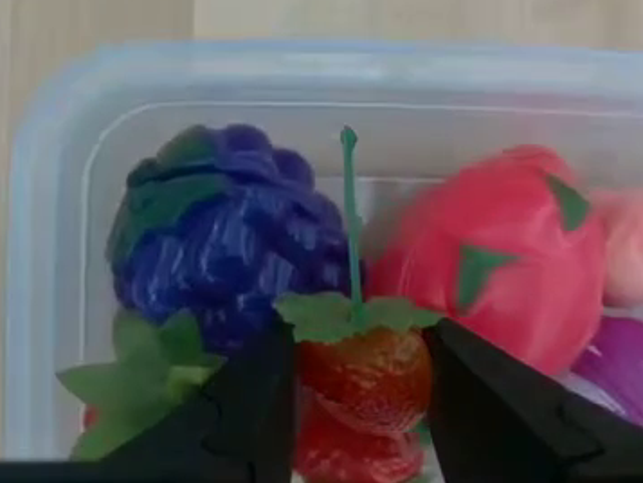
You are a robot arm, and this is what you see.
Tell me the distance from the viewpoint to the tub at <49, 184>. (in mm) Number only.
154
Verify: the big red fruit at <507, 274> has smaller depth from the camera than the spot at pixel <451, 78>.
Yes
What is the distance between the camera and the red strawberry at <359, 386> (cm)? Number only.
9.5
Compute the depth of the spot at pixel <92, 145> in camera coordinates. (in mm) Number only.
155
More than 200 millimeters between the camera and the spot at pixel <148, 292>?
No
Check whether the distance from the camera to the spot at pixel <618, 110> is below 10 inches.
Yes
